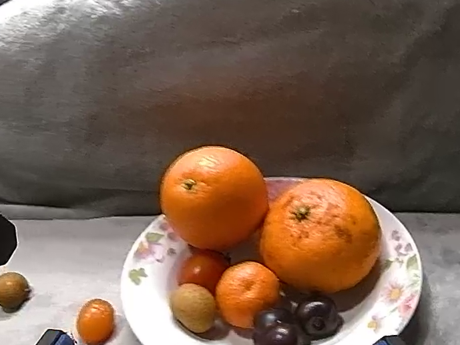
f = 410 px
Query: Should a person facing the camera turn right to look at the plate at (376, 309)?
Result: No.
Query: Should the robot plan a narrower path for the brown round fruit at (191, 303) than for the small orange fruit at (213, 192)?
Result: Yes.
